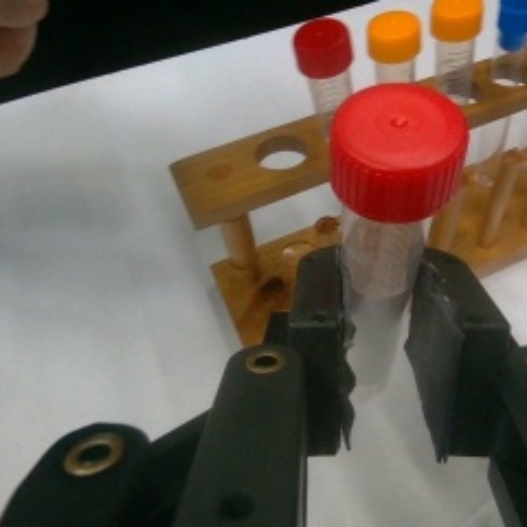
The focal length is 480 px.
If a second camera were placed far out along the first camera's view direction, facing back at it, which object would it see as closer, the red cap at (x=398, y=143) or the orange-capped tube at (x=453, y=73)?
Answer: The orange-capped tube
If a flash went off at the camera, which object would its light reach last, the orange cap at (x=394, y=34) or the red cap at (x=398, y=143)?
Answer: The orange cap
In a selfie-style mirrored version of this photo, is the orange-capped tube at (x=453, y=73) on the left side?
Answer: Yes
